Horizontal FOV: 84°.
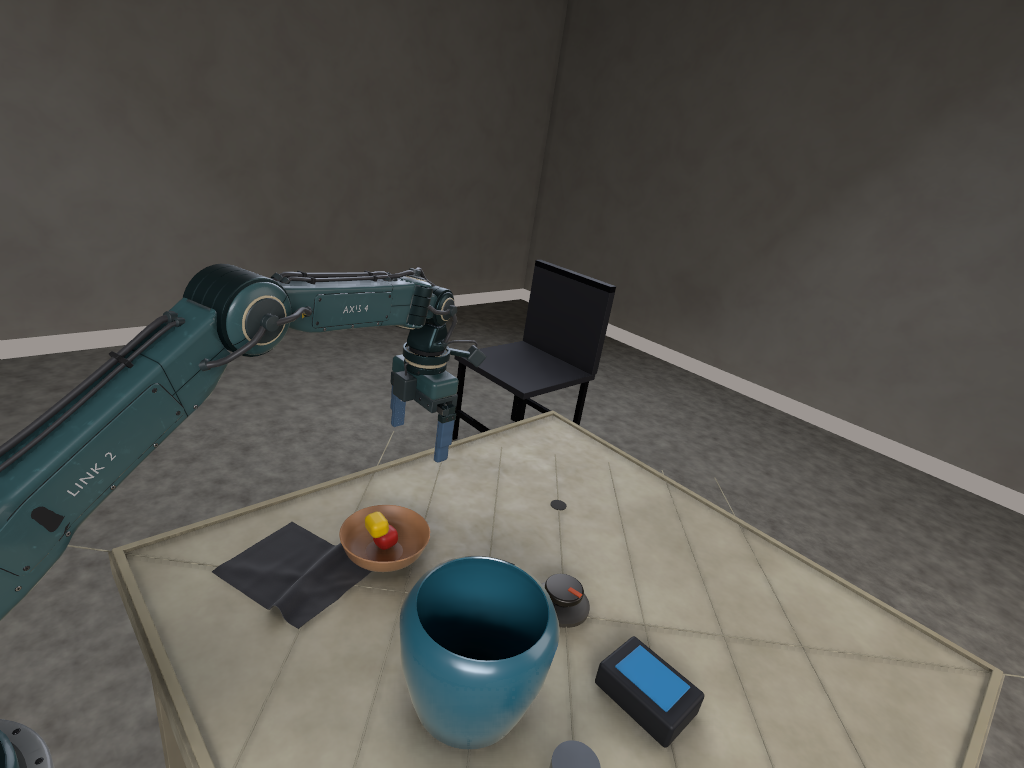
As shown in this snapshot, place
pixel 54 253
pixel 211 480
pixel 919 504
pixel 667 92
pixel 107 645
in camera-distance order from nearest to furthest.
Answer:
1. pixel 107 645
2. pixel 211 480
3. pixel 919 504
4. pixel 54 253
5. pixel 667 92

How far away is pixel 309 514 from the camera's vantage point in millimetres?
1113

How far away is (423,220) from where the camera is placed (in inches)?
185.18

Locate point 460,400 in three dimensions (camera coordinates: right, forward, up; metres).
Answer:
(-0.252, 2.788, -0.081)

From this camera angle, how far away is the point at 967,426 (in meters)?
3.363

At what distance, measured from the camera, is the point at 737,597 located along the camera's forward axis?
1.073m

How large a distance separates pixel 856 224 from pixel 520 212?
9.311 ft

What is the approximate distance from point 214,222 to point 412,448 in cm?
215.8

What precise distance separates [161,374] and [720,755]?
83.6cm

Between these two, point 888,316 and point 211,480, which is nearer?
point 211,480

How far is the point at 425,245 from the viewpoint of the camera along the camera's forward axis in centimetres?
481.4

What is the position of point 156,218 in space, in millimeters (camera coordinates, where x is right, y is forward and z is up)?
(-2137, 3420, 995)

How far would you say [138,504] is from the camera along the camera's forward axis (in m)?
2.115

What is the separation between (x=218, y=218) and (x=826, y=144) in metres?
3.917

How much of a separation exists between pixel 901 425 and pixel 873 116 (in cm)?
190.5

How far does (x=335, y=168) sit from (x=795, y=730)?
414.7 cm

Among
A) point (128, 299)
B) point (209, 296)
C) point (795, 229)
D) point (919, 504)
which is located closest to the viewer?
point (209, 296)

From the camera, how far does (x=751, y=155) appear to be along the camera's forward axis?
3973mm

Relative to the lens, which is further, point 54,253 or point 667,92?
point 667,92

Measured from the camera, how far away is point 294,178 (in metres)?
3.874

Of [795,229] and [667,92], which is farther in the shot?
[667,92]

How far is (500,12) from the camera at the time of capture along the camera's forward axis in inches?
174.73

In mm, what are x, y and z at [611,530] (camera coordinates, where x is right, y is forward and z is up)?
(211, 1205, -310)
